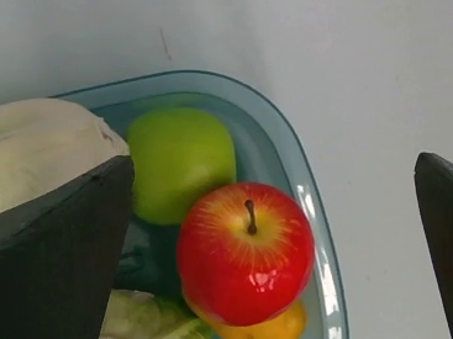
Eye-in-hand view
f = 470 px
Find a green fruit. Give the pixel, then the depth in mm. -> <180, 159>, 287 mm
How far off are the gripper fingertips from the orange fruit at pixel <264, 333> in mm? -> 198 mm
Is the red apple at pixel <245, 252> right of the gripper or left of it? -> left
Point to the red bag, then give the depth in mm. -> no red bag in view
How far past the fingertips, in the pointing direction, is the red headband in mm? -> no red headband visible
